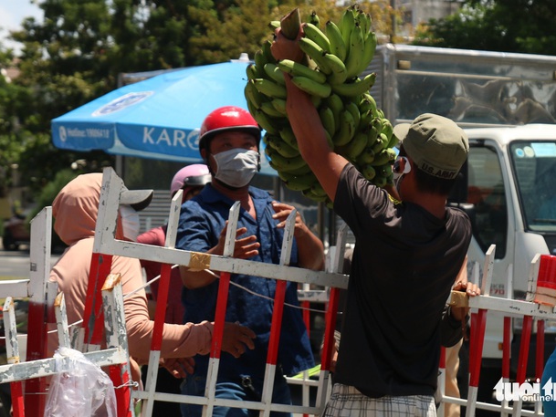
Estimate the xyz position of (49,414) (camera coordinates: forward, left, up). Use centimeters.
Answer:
(249, 66, -60)

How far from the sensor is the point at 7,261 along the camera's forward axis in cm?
2803

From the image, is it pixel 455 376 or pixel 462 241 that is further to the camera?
pixel 455 376

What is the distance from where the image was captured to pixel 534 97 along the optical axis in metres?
9.13

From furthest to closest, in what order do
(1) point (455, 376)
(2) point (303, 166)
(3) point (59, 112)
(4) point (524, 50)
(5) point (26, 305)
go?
(3) point (59, 112)
(4) point (524, 50)
(5) point (26, 305)
(1) point (455, 376)
(2) point (303, 166)

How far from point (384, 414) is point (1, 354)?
13.8ft

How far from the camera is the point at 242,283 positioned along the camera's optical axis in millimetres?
3388

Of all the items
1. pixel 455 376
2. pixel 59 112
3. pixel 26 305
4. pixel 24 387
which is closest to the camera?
pixel 24 387

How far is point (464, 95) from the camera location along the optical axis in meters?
8.67

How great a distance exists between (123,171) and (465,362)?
19.7ft

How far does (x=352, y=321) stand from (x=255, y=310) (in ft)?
1.97

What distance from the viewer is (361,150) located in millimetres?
3127

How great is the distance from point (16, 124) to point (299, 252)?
2893 cm

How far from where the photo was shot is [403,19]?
67.1 feet

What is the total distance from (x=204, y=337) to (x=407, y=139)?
41.7 inches

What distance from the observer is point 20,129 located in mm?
29402

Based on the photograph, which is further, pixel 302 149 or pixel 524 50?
pixel 524 50

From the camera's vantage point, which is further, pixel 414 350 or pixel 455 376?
pixel 455 376

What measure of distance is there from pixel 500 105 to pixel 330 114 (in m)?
6.40

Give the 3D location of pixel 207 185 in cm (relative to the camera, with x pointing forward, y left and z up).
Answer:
(363, 30, 10)

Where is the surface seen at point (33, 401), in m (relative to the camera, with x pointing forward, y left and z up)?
(2.69, 0.76, -0.60)

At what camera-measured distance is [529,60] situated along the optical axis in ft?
29.5

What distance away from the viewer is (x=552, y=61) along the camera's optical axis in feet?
30.0
